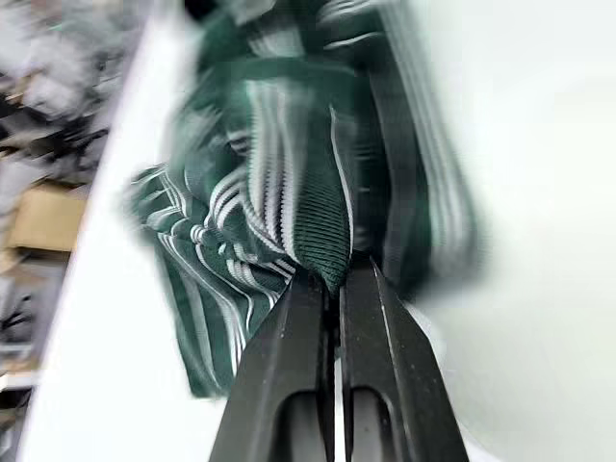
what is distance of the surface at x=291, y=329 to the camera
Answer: 6.2cm
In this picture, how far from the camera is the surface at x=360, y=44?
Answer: 14.2cm
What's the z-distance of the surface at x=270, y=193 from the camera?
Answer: 8.1cm
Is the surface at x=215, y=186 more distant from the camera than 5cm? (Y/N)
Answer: Y
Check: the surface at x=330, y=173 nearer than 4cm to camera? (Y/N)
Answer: N
